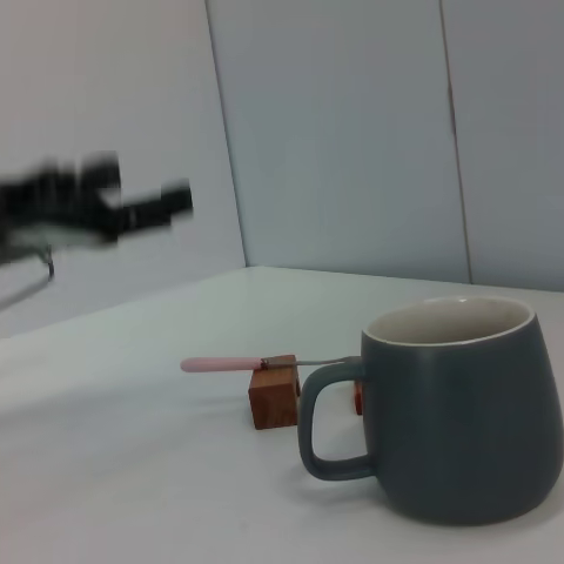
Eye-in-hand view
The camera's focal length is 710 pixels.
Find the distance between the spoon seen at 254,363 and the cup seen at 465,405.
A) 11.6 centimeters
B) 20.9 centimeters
B

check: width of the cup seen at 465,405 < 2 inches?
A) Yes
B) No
B

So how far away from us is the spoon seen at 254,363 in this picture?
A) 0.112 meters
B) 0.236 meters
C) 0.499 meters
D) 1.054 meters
C

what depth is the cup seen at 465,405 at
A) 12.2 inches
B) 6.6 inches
A

